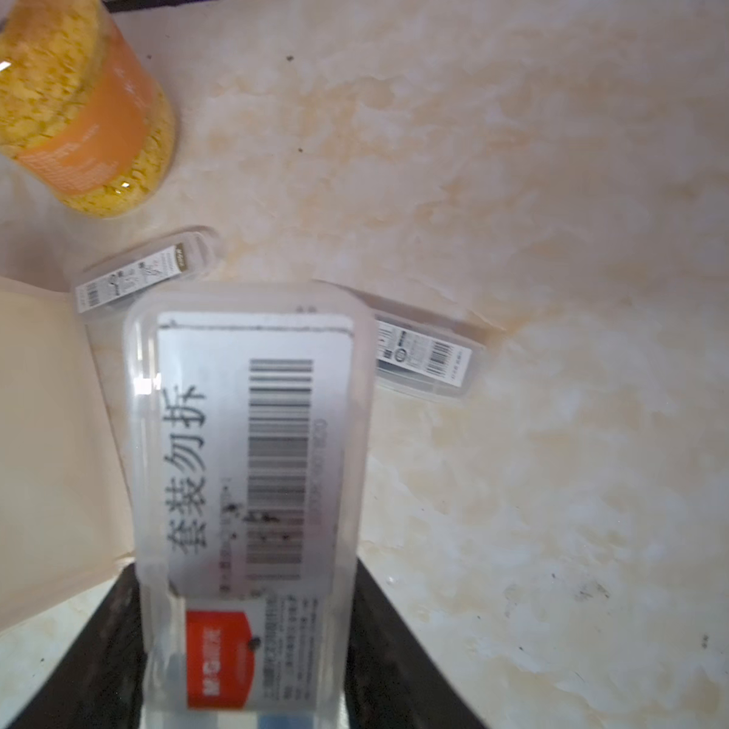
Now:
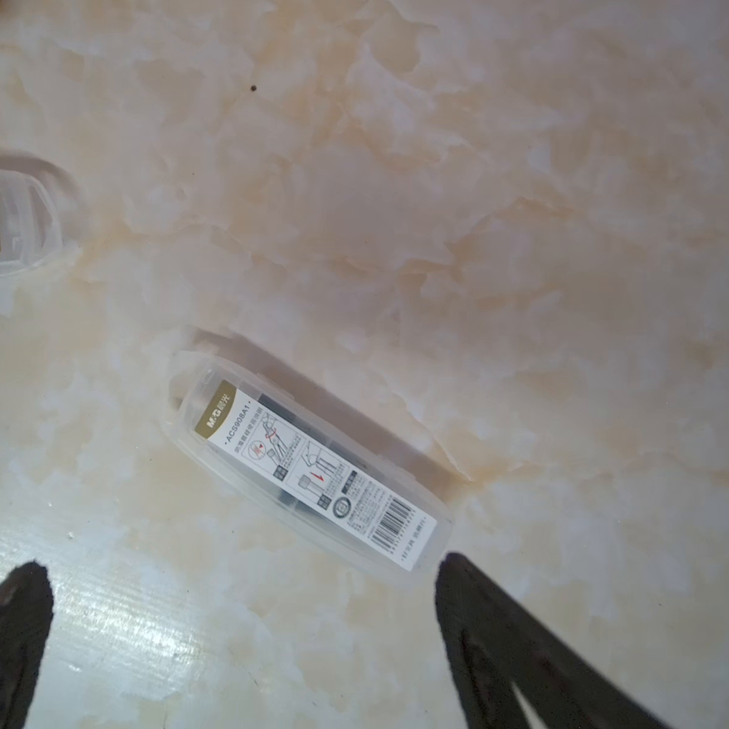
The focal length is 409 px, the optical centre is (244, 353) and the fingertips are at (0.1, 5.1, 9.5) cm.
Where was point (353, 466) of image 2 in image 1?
[402, 328]
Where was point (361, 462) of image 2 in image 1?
[408, 326]
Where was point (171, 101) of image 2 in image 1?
[258, 173]
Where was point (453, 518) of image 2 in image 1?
[495, 356]
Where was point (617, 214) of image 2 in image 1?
[568, 125]
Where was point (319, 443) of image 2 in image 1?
[377, 320]
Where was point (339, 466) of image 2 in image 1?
[392, 330]
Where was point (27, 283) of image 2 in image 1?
[201, 285]
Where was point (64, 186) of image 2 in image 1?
[211, 234]
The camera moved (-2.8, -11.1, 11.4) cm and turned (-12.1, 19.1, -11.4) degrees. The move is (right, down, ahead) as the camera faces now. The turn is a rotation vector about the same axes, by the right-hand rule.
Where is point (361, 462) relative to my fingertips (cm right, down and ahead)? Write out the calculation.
Same point in image 1: (408, 326)
Lens distortion: small
Corrected for the turn = (408, 326) rotated by (12.1, -19.1, 11.4) degrees = (277, 261)
Disparity in y = 261 - 462 = -201 px
Pixels from centre = 261 - 353 = -92 px
Depth = (focal length × move down - pixels from centre × move ahead) / disparity = (409 × (-11.1) - (-92) × 11.4) / (-201) = (-4539.9 - (-1048.8)) / (-201) = -3491.1 / (-201) = 17.4 cm
Right of the camera ≈ 5.0 cm
Down from the camera ≈ 4.3 cm
Offset = (right, down, depth) - fingertips = (5.0, 4.3, 17.4) - (0.1, 5.1, 9.5) = (4.9, -0.8, 7.9) cm
Between the fingers? no
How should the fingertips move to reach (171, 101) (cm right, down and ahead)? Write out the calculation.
Same point in image 1: (258, 173)
Lens distortion: small, but non-square pixels can throw off triangulation
Depth ≈ 19.7 cm
Right of the camera ≈ -3.5 cm
Down from the camera ≈ -11.3 cm
Offset = (right, down, depth) - fingertips = (-3.5, -11.3, 19.7) - (0.1, 5.1, 9.5) = (-3.6, -16.4, 10.2) cm
Between the fingers? no
